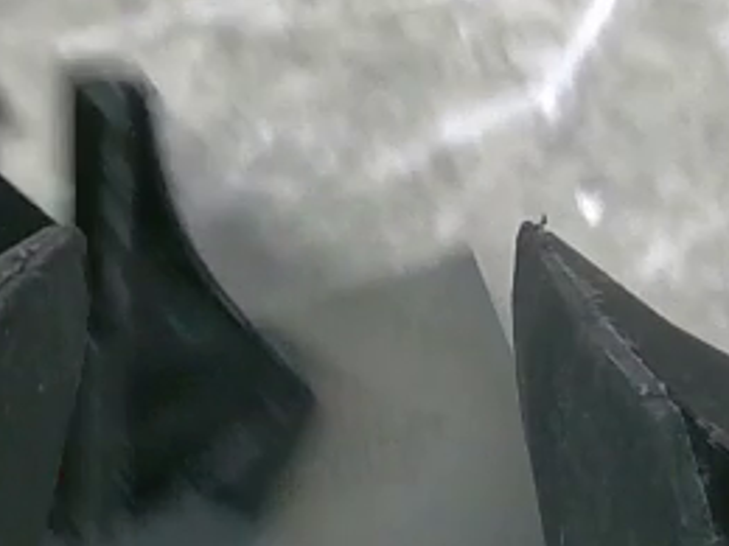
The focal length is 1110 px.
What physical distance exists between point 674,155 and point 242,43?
0.503 ft

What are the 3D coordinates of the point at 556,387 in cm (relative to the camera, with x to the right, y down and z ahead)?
(2.0, 1.2, 11.9)

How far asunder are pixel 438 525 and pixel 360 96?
147 millimetres

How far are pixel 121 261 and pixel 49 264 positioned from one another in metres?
0.097

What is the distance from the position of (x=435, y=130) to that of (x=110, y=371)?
17.4 centimetres

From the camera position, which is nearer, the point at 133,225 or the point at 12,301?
the point at 12,301

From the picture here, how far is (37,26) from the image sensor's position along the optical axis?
0.399 m

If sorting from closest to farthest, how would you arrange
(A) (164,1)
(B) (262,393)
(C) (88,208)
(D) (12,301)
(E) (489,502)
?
(D) (12,301) → (C) (88,208) → (B) (262,393) → (E) (489,502) → (A) (164,1)

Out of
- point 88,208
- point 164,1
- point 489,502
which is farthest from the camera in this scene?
point 164,1

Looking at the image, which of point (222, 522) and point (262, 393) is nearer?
point (262, 393)

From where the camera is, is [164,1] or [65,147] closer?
[65,147]

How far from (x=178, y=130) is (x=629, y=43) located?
158 millimetres

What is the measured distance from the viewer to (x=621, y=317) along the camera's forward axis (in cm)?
11.0

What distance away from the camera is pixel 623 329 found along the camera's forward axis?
0.106 m

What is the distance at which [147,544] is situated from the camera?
31.1 centimetres

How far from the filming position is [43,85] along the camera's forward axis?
0.391m

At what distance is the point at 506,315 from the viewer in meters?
0.349

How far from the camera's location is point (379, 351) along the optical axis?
32.4cm

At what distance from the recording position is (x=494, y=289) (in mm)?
353

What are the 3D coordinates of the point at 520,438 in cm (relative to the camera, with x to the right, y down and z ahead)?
(4.2, 4.4, 31.3)

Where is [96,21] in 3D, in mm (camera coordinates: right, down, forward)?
(-99, -93, 397)

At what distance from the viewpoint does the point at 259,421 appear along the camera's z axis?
290 mm

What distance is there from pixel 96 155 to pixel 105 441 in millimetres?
59
